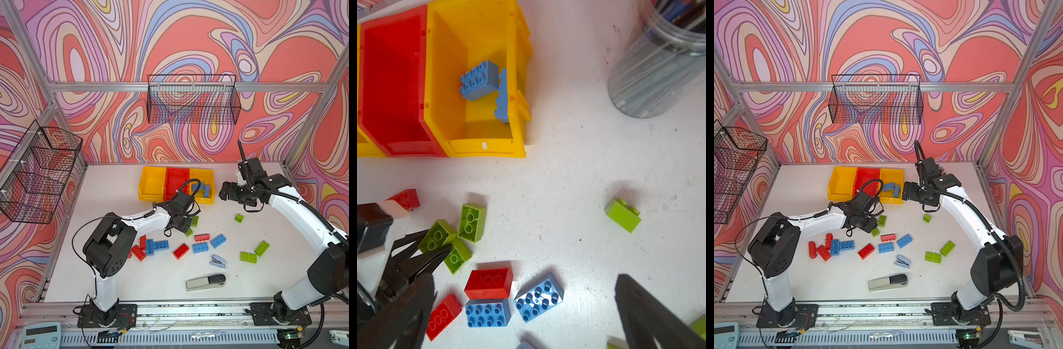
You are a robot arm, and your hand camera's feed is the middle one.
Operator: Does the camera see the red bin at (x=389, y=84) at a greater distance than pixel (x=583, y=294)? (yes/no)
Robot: Yes
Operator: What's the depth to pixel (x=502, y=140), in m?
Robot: 0.252 m
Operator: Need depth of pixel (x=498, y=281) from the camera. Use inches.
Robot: 10.8 in
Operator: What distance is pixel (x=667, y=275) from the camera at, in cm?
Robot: 24.5 cm
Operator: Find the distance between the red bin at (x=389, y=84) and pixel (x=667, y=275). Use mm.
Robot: 473 mm
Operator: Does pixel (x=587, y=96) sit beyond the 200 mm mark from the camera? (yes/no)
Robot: Yes
